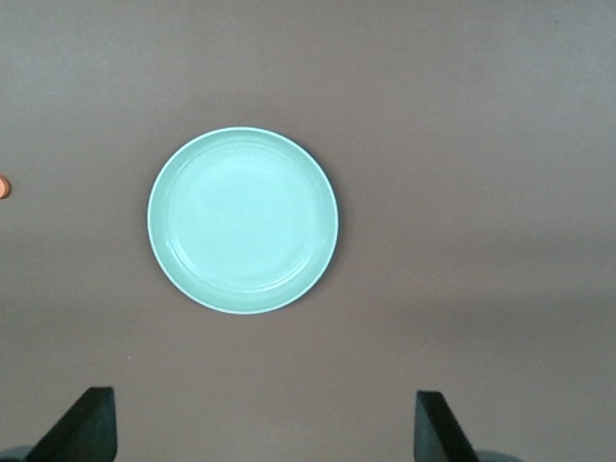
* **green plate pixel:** 242,221
